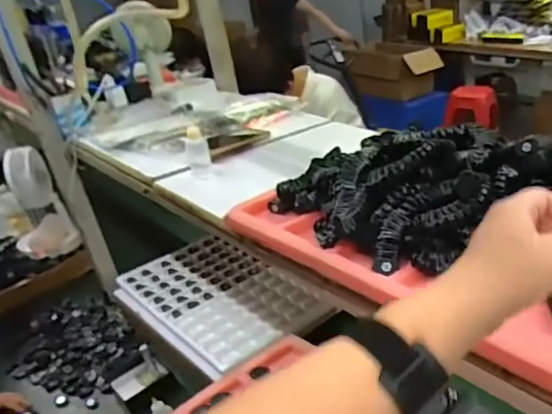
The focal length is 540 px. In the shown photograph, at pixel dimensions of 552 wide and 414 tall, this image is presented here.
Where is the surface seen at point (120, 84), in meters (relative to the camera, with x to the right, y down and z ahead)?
(-0.328, -0.265, 1.299)

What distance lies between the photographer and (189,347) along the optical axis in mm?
1123

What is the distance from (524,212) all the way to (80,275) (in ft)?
4.56

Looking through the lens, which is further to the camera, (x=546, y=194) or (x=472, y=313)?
(x=546, y=194)

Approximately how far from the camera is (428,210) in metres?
0.55

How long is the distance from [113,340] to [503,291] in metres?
1.14

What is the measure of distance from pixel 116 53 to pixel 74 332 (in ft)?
2.29

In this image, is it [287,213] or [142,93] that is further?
[142,93]

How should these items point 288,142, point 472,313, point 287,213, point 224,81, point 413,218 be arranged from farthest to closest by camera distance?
point 224,81
point 288,142
point 287,213
point 413,218
point 472,313

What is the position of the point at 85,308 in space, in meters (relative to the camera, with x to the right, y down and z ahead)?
(-0.464, 0.261, 1.451)

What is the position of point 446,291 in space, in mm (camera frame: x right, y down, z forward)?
(101, 50, 302)

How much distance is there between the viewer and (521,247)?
311mm

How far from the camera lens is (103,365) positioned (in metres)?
1.24

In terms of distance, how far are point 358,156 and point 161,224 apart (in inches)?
49.48

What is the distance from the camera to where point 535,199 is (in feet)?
1.14

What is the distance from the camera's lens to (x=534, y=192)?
351 millimetres

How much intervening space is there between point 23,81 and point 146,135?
0.24m

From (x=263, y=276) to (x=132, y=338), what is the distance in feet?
1.07

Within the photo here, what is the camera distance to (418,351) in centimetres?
28.8

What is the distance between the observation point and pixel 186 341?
114.2 centimetres

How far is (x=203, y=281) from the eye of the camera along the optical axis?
4.332 feet

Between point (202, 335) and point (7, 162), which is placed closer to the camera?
point (202, 335)

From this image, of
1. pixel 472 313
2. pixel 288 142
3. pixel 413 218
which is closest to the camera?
pixel 472 313
